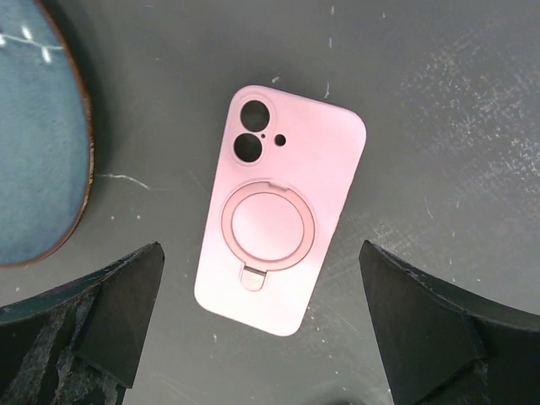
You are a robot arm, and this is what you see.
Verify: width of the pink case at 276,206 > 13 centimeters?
no
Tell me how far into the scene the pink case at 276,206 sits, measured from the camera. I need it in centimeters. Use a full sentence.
Measured from the camera, the pink case at 276,206 is 19 centimeters away.
